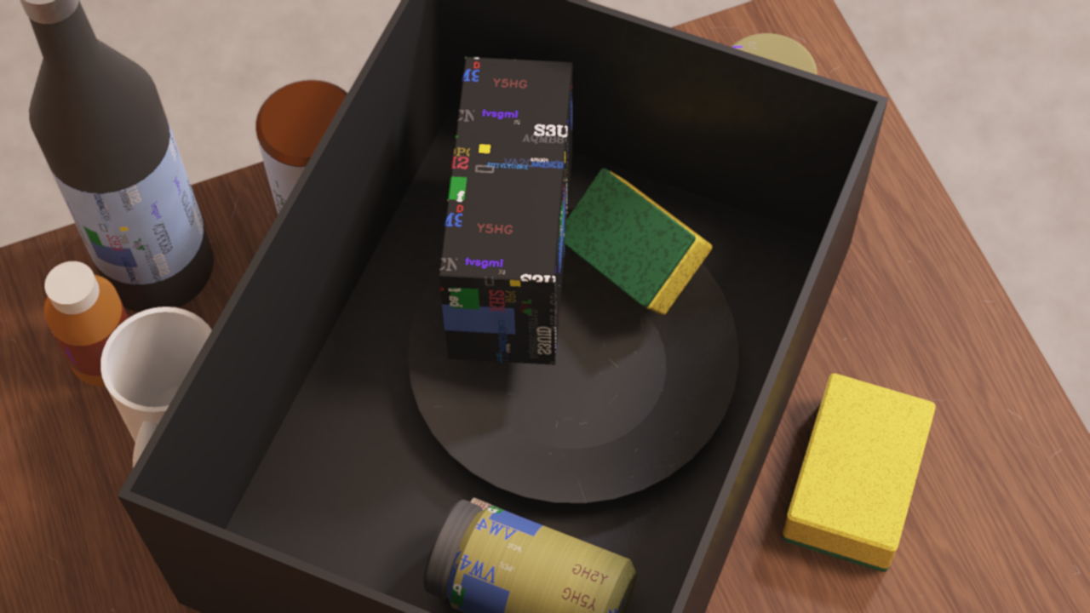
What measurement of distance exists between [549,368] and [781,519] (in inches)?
7.00

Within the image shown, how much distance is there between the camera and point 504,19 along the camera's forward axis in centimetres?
116.5

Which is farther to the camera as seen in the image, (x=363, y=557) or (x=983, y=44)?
(x=983, y=44)

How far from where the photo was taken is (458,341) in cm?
112.0

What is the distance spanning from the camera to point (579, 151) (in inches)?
49.71

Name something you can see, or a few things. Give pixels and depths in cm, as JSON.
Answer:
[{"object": "sponge", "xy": [858, 472], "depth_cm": 110.9}, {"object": "jar", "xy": [522, 567], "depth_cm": 105.4}]

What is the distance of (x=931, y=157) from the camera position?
7.781ft

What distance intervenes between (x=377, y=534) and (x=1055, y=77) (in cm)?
158.0

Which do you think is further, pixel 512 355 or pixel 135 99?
pixel 512 355

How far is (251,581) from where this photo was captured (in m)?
1.006

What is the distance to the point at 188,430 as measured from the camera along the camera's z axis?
3.346 ft

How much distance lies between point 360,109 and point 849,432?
1.179 ft

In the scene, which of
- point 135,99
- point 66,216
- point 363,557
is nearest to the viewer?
point 135,99

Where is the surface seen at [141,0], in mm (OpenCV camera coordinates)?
(-557, -423, 2517)

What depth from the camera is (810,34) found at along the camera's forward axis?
1316 mm

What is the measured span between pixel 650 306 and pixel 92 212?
0.349 m

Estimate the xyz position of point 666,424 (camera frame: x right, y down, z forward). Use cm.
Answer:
(7.7, 7.5, 115.6)

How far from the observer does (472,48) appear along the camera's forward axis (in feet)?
3.964
